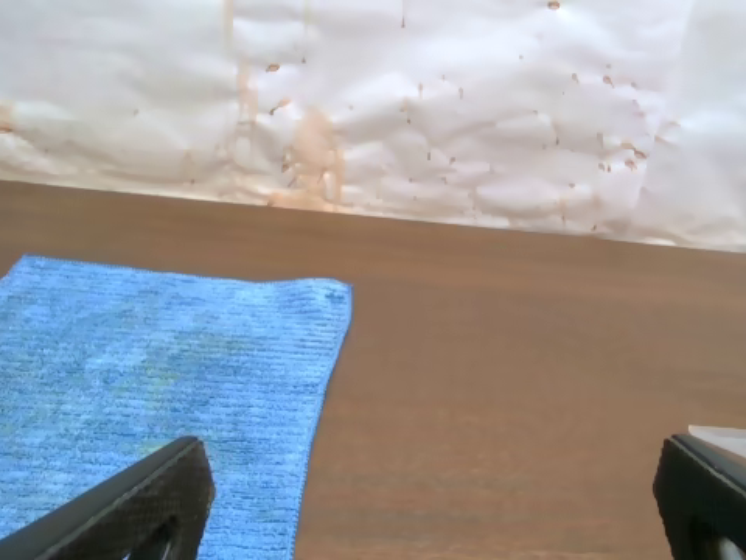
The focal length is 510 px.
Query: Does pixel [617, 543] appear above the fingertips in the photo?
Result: No.
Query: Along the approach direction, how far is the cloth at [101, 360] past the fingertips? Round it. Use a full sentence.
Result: The forward offset of the cloth at [101, 360] from the gripper's fingertips along the approach axis is 20 centimeters.
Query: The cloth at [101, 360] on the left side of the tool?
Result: yes
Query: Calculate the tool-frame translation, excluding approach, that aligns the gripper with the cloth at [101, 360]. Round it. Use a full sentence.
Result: To line the gripper up with the cloth at [101, 360] in its own frame, it should move 24 centimeters to the left and 13 centimeters down.
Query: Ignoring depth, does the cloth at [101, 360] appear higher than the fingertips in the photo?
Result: Yes.
